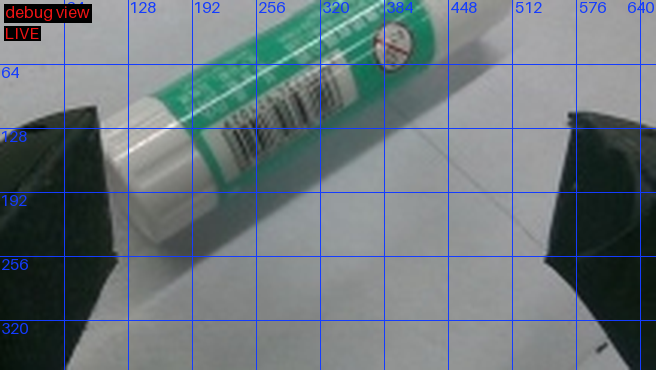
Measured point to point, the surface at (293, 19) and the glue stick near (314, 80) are 1.6 centimetres apart.
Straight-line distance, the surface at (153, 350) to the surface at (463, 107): 8.8 centimetres.
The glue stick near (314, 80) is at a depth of 12.9 centimetres.
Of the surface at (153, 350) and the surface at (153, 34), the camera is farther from the surface at (153, 34).
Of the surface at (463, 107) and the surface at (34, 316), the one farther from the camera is the surface at (463, 107).
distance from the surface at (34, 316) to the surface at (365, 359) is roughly 6.6 centimetres
